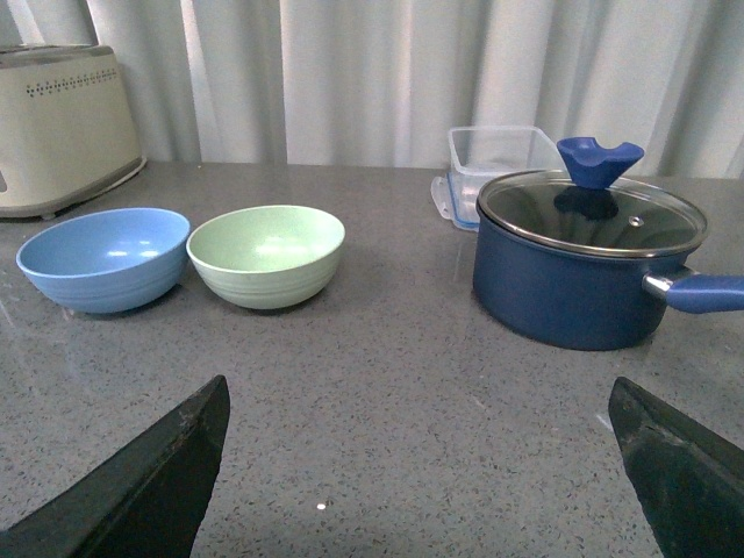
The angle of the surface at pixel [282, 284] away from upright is 12 degrees.
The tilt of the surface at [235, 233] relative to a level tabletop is 68 degrees.
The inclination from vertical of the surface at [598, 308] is 3 degrees.
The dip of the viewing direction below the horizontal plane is 30 degrees.
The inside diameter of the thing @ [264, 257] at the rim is 13 centimetres.
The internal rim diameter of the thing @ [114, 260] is 13 centimetres.
